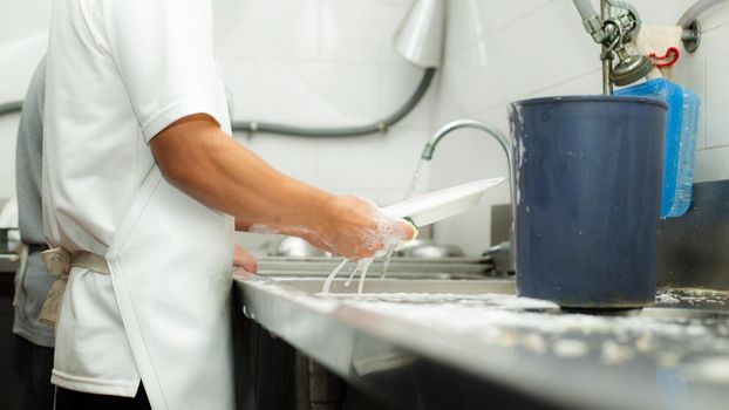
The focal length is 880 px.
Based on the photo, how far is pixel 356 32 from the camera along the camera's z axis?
10.6ft

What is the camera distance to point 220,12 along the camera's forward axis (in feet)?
10.3

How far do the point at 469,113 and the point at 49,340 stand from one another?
4.88 ft

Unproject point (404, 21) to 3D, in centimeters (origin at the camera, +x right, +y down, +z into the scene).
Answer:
(14, -64, 305)

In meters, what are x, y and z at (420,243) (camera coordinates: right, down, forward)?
(0.18, 0.12, 2.78)

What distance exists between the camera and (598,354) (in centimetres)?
58

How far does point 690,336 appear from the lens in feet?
2.40

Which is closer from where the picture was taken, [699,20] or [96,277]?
[96,277]

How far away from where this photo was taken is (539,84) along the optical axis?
232 cm

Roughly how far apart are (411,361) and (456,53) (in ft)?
8.32

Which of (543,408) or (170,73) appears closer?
(543,408)

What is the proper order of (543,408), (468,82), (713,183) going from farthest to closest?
(468,82) → (713,183) → (543,408)

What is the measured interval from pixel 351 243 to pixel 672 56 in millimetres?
715

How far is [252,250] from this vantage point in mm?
2936

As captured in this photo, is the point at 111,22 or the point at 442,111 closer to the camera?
the point at 111,22

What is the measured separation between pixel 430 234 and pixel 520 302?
6.79 ft

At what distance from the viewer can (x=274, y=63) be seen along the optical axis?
10.5ft

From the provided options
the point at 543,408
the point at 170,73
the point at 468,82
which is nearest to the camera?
the point at 543,408

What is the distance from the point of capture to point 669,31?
152cm

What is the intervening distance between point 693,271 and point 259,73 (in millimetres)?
2036

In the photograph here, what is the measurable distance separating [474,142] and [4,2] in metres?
1.69

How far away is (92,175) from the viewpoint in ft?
4.16

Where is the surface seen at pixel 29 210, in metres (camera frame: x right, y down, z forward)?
(-0.81, 0.01, 2.13)
